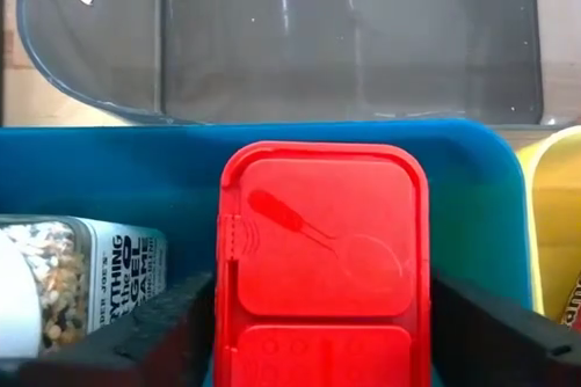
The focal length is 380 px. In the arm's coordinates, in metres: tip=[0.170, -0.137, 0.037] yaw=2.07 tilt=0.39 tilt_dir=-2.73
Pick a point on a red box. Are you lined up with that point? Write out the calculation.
Red box: pixel (321, 308)
Going straight down, the gripper lands at: (317, 277)
Error right in the picture ≈ -0.002 m
Error up in the picture ≈ -0.004 m
Picture right, in the arm's axes = (cos(yaw), sin(yaw)) = (cos(2.07), sin(2.07)) = (-0.479, 0.878)
Picture up, in the arm's axes = (-sin(yaw), cos(yaw)) = (-0.878, -0.479)
Move = error right × picture right + error up × picture up = -0.002 × (-0.479, 0.878) + (-0.004) × (-0.878, -0.479) = (0.004, 0.000) m
New position = tip + move = (0.170, -0.137) + (0.004, 0.000) = (0.174, -0.137) m
Length of the move = √(0.004² + 0.000²) = 0.004 m
Lined up (within 0.02 m)? 0.004 < 0.02, so yes
